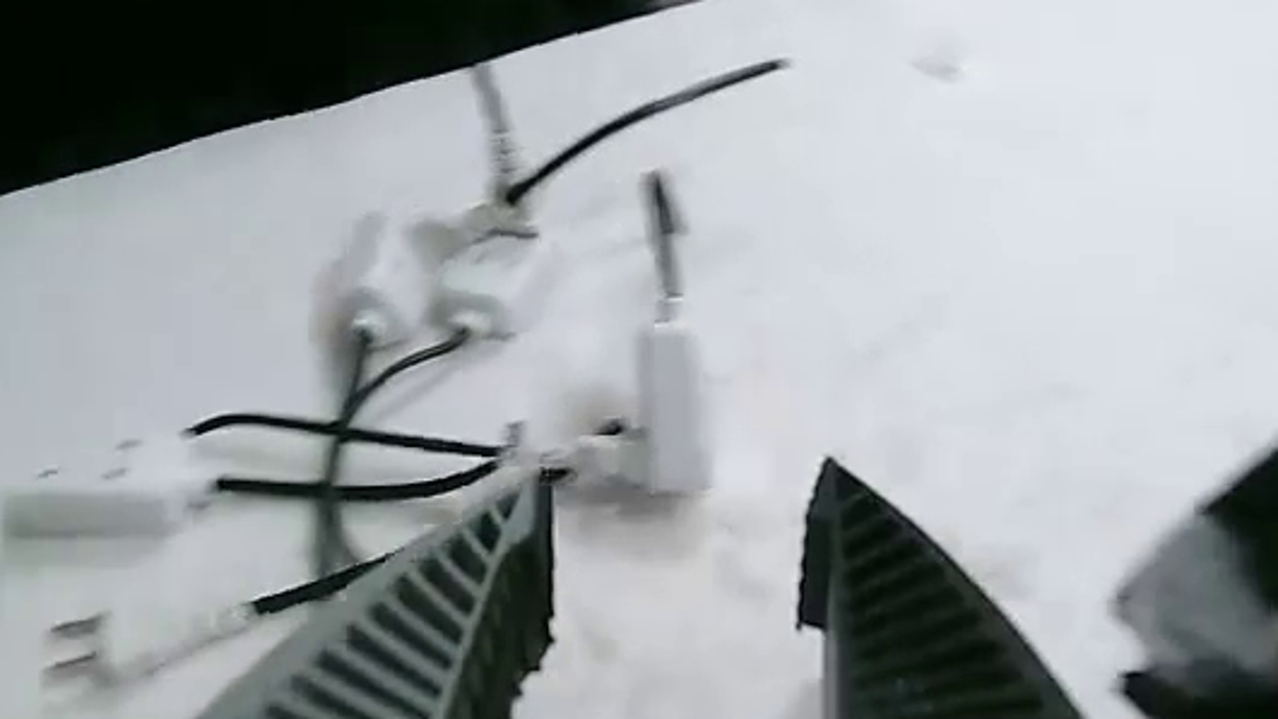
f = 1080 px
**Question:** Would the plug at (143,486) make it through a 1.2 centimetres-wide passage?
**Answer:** no

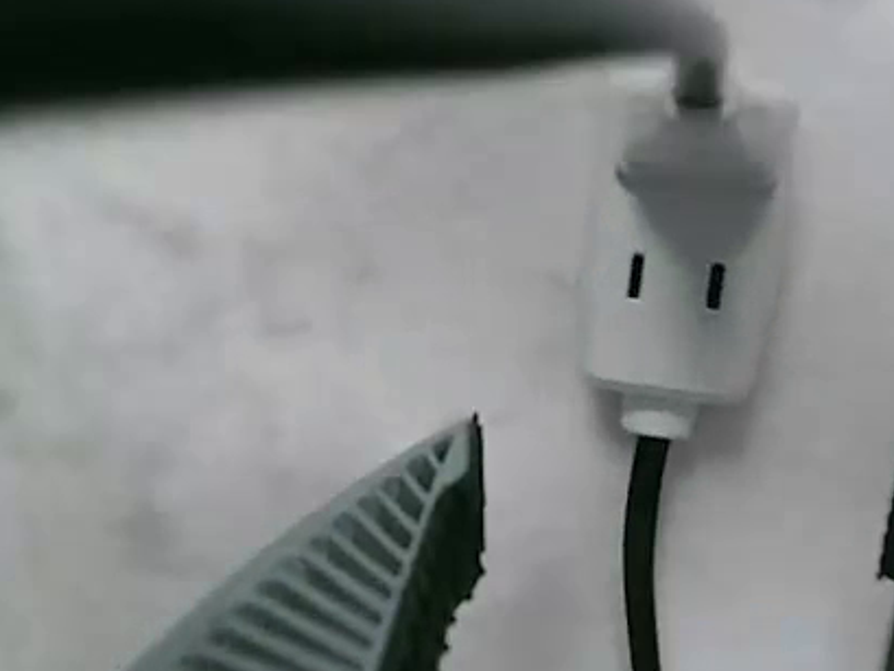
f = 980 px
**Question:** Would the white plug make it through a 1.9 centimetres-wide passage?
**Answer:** no

